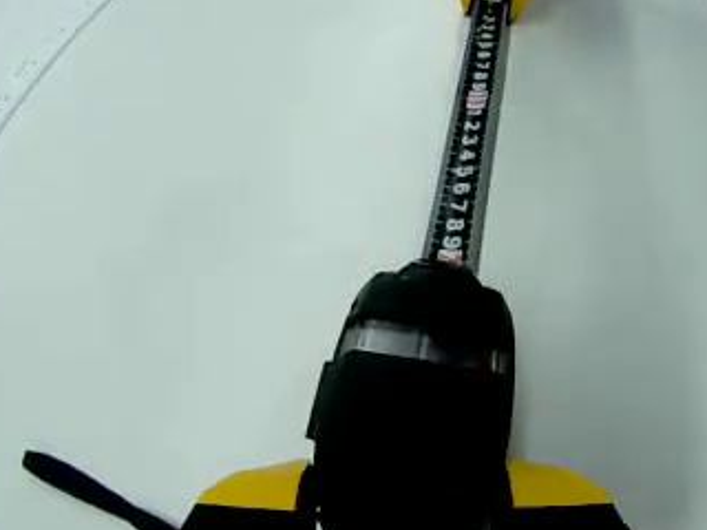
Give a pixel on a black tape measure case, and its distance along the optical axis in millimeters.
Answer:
[414, 407], 95 millimeters

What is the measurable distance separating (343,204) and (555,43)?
196 millimetres

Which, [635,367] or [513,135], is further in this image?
[513,135]

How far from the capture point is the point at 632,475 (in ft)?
0.509

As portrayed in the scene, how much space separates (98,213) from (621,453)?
0.288 metres

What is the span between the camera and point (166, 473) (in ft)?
0.566

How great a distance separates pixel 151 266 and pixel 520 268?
177mm

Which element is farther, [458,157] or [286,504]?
[458,157]

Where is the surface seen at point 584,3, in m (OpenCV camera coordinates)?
(0.180, -0.213, 0.300)

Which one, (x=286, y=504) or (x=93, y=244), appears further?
(x=93, y=244)

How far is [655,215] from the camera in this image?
20.8 cm

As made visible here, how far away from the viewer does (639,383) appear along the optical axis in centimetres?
17.2

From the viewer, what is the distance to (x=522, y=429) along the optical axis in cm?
17.0

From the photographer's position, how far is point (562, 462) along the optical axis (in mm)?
162

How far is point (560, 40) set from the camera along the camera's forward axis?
276 millimetres

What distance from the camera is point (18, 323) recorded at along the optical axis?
8.25 inches

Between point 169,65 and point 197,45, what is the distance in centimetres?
2.6

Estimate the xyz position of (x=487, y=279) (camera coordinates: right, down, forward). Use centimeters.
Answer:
(5.9, 0.7, 20.0)
